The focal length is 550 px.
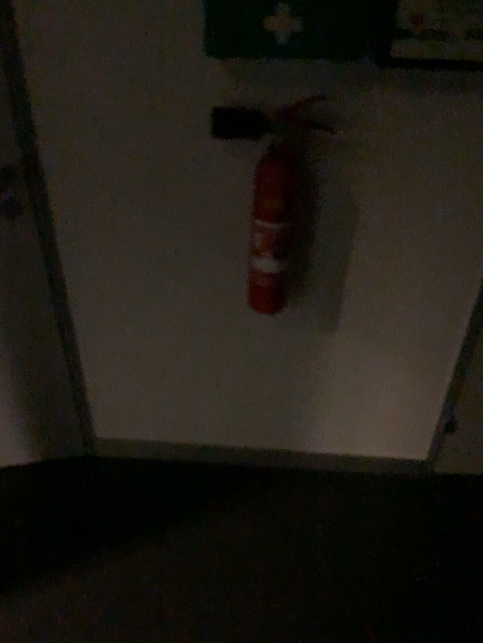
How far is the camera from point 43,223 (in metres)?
1.41

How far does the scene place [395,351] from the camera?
161 centimetres

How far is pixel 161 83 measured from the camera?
121cm

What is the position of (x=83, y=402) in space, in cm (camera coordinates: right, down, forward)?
(-51, 28, 178)

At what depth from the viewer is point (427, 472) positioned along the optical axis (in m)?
1.86

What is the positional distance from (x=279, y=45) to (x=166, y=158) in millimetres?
385

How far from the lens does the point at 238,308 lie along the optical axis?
1553 mm

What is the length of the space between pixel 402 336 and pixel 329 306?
9.5 inches

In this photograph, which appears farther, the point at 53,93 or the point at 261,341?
the point at 261,341

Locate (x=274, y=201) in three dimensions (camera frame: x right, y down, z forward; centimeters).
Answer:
(8, -26, 125)

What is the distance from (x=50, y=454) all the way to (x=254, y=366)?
0.79 metres

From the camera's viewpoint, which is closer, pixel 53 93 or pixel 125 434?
pixel 53 93

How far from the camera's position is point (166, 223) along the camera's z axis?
1405 mm

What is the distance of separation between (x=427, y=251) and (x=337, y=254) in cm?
23

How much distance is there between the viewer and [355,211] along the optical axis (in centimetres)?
136

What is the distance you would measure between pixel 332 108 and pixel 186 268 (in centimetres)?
55

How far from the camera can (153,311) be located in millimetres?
1565

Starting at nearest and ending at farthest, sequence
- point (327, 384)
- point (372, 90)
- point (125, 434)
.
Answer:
point (372, 90) < point (327, 384) < point (125, 434)

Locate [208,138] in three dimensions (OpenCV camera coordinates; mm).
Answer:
(-74, -412, 1274)

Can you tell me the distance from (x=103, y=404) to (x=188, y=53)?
1106mm

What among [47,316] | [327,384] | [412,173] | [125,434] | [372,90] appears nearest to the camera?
[372,90]

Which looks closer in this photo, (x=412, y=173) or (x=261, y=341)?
(x=412, y=173)

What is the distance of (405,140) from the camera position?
4.13 ft
